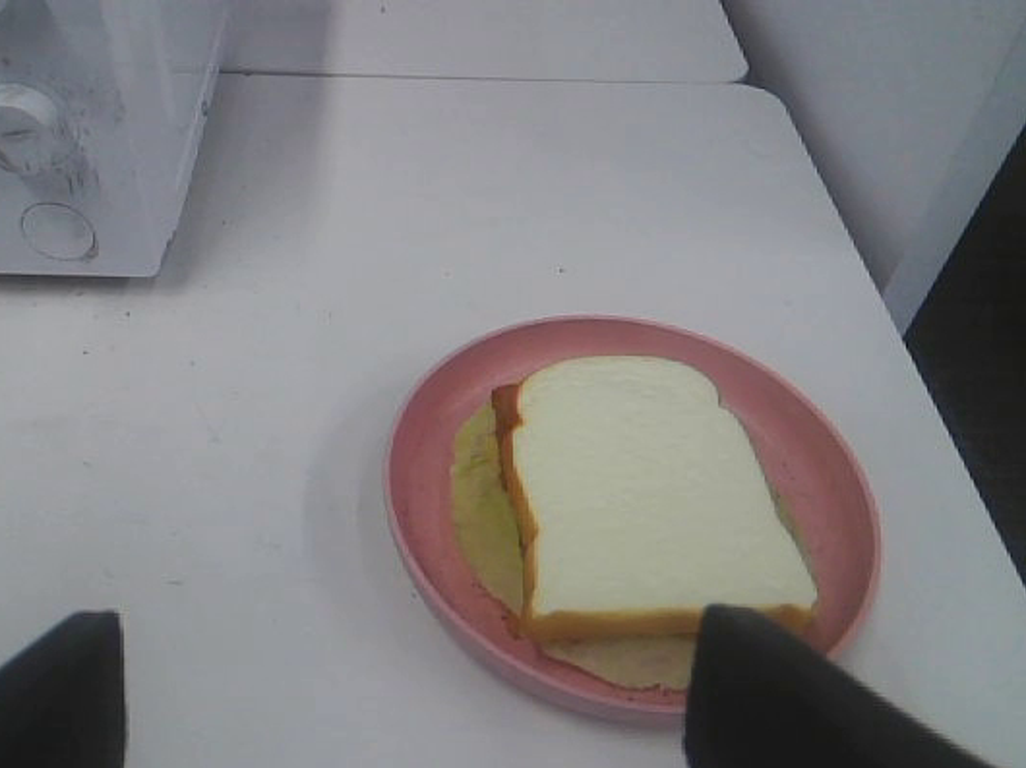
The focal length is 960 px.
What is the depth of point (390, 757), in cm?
36.4
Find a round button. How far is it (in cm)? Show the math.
Location: (57, 231)
Edges: (24, 232), (93, 232)
Apparent size = 93 - 24 = 69 px
Physical size ≈ 3.5 cm
Depth = focal length · physical size / apparent size = 960 · 3.5 / 69 = 48.7 cm
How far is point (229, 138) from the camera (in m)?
0.637
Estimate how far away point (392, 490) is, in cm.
41.8
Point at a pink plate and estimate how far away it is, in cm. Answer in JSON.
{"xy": [810, 465], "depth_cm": 44.6}
